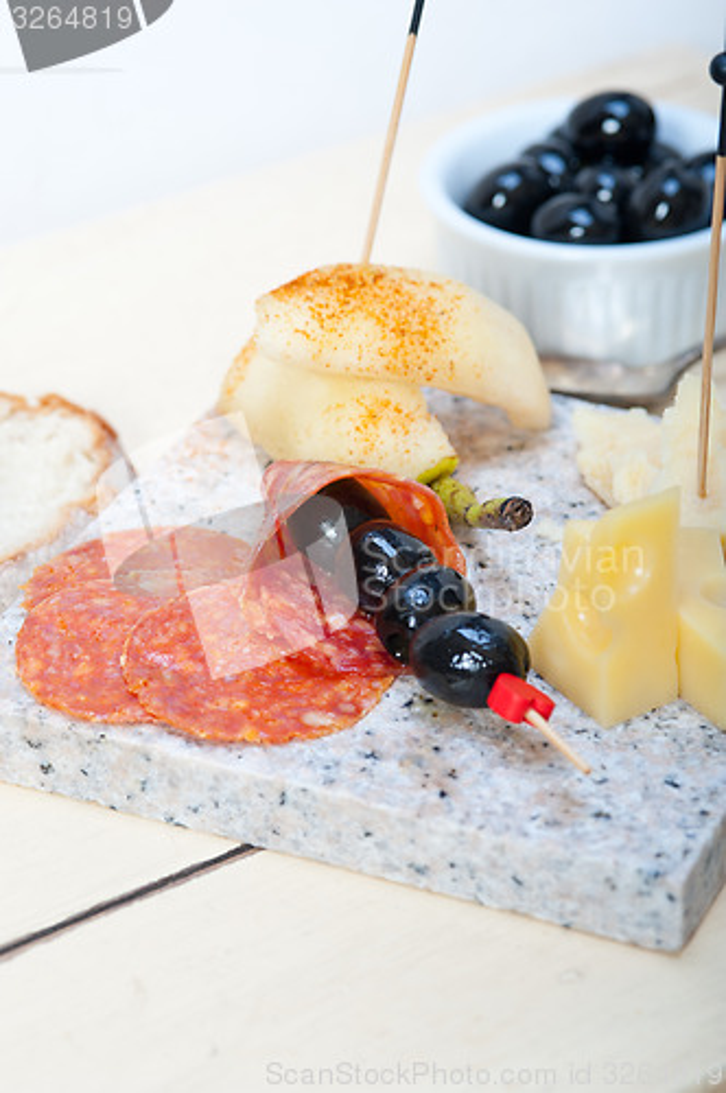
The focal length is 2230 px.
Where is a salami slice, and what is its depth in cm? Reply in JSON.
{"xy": [250, 670], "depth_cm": 41.0}
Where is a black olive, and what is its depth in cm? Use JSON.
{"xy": [466, 656], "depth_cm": 38.9}
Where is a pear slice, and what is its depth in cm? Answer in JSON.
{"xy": [405, 335], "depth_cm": 45.8}
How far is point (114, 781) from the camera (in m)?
0.404
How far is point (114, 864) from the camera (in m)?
0.398
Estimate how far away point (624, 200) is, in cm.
51.8
